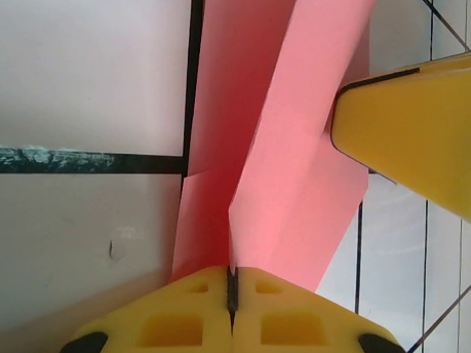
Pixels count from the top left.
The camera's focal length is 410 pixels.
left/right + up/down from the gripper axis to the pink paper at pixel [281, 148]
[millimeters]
11 mm right / 28 mm up.
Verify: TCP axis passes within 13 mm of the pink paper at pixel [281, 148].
No.
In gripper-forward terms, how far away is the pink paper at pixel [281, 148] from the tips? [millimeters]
17 mm forward.
